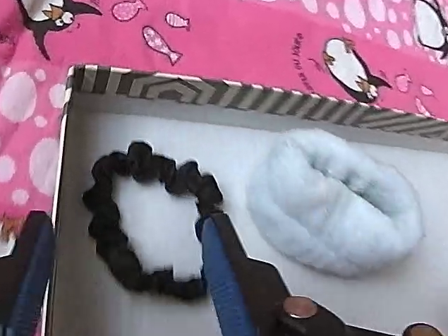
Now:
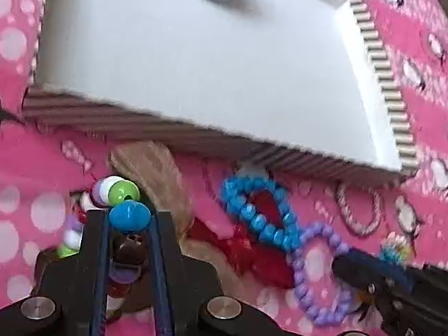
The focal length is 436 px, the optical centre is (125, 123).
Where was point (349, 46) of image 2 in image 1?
out of view
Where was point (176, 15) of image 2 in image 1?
out of view
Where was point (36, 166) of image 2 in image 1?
out of view
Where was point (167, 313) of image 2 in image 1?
on the gripper
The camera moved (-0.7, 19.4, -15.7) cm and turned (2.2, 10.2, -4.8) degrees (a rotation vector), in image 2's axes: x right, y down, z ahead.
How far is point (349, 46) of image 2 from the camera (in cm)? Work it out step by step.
In image 1: out of view, so can't triangulate
Depth ~ 41.8 cm
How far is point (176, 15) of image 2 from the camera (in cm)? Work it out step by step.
In image 1: out of view, so can't triangulate
Depth ~ 33.1 cm
